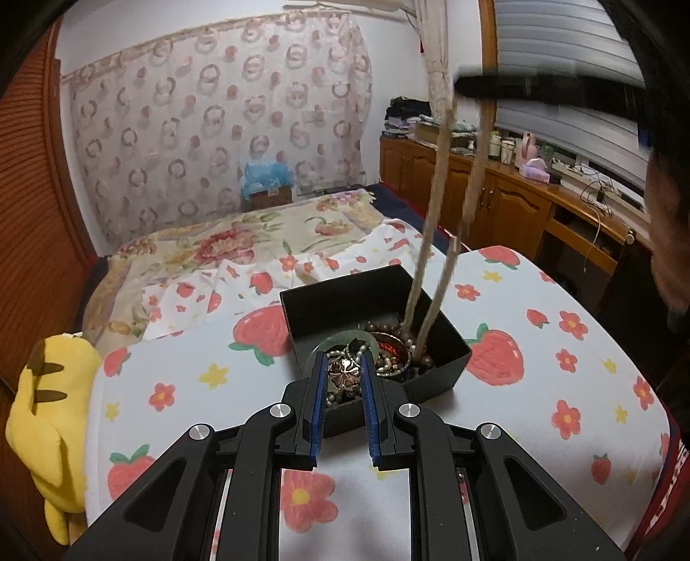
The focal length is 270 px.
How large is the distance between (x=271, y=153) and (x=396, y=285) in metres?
1.881

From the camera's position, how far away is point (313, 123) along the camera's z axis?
1.685 meters

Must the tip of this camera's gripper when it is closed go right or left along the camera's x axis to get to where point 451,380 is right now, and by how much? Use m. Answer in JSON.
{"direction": "right", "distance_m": 0.091}

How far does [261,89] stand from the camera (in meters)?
1.388

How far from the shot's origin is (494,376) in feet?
0.748

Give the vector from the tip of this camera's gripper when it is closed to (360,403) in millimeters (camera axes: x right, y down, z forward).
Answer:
(10, 38, 35)

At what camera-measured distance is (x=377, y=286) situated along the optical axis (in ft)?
0.906

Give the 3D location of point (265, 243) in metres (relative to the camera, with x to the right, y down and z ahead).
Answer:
(-0.318, -0.200, 1.011)

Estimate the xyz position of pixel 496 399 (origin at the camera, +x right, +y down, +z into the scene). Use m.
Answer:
(0.144, 0.100, 0.208)

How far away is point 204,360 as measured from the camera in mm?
251

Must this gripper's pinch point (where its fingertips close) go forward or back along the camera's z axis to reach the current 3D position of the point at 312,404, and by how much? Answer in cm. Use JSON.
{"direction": "back", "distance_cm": 4.7}

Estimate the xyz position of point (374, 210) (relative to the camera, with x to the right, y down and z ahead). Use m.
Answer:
(0.140, -0.393, 1.212)

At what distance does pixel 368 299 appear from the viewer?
280 millimetres

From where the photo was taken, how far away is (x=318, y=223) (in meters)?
1.125

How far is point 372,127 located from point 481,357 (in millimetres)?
2196

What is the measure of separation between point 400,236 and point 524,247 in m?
0.778

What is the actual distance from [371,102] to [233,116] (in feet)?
3.575

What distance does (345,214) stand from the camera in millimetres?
1191

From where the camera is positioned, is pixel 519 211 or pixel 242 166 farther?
pixel 242 166

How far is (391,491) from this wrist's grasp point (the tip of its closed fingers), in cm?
12.2

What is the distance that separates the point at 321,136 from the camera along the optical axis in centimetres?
176.5

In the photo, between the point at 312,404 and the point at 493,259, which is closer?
the point at 312,404

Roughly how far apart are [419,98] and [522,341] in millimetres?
2361

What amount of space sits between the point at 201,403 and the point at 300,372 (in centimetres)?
10.5

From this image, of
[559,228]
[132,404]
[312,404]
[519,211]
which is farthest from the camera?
[519,211]

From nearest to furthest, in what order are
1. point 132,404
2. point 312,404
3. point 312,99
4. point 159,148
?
point 312,404 → point 132,404 → point 159,148 → point 312,99

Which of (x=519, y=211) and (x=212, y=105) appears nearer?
(x=519, y=211)
